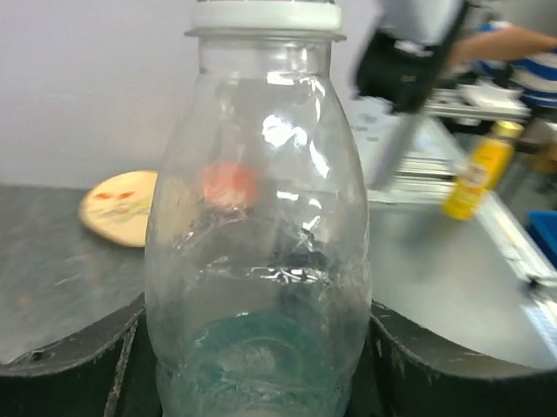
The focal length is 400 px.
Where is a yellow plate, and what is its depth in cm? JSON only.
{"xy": [115, 211], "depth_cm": 72.9}
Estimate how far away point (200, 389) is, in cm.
8.0
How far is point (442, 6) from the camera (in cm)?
40.0
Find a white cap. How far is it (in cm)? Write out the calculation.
Position in the image: (210, 14)
Edges: (193, 13), (341, 17)
Apparent size = √((341 - 193)² + (17 - 13)²) = 148 px
Physical size ≈ 2.9 cm
Depth = focal length · physical size / apparent size = 400 · 2.9 / 148 = 7.8 cm
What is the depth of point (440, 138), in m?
1.124
